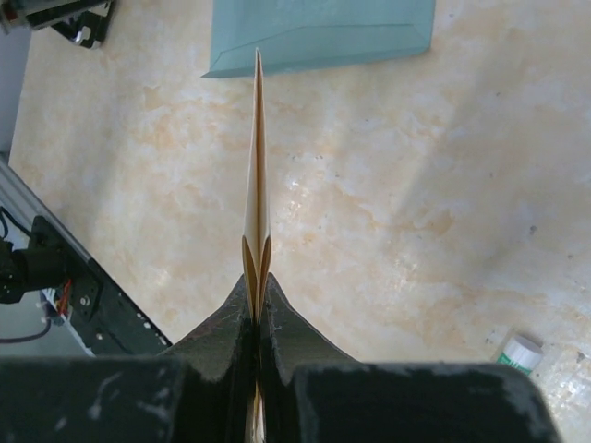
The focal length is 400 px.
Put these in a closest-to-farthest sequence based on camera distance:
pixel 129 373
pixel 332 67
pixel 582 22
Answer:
1. pixel 129 373
2. pixel 582 22
3. pixel 332 67

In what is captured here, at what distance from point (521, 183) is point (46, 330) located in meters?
0.68

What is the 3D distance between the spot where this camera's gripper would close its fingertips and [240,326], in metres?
0.06

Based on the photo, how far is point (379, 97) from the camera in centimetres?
32.0

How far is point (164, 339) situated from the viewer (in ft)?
1.55

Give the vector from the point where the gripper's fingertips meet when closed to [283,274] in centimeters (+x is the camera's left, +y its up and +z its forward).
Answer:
(-0.2, -2.8, 22.7)

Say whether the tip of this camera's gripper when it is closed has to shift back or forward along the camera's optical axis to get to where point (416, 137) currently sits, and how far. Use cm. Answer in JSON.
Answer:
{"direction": "forward", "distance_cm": 15.9}

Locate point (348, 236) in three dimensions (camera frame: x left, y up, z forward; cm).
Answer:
(-4.4, -1.3, 34.0)

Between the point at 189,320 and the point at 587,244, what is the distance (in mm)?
370

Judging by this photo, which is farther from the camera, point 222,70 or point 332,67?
point 222,70

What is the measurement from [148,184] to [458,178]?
0.34 meters

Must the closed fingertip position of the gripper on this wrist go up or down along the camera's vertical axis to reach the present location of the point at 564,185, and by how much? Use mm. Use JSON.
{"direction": "up", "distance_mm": 44}

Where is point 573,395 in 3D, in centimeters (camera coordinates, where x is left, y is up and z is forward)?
(-17.8, -11.2, 26.5)

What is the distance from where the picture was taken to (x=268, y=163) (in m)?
0.38

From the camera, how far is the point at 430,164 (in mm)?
303

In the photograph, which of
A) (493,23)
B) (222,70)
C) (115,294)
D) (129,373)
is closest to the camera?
(129,373)

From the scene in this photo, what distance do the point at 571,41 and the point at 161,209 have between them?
1.313ft

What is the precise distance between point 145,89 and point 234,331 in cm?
45.1

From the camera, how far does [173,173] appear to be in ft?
1.47

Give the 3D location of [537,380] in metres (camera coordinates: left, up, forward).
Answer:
(-0.161, -0.106, 0.274)

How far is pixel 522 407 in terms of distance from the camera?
1.28 inches

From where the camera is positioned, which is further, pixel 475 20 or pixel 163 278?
pixel 163 278

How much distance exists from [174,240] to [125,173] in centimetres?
12.1

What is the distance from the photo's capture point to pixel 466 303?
29.5 centimetres

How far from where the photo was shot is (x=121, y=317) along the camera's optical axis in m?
0.51

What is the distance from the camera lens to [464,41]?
0.29 m

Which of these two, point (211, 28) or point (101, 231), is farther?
point (101, 231)
